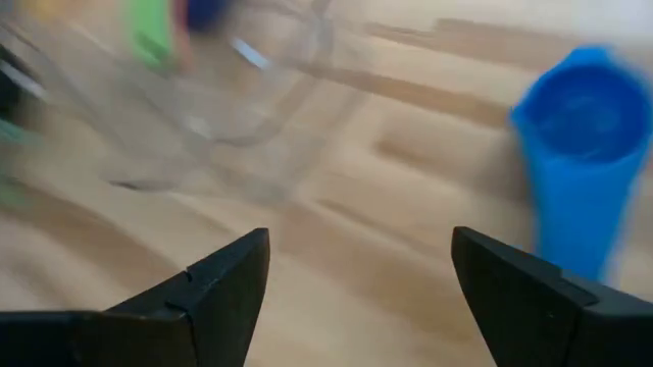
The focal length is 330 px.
Measured left/right from the fingertips, the blue cup seen at (582, 115) sits 125 mm right.
From where the picture was taken, the blue cup seen at (582, 115) is about 180 mm away.
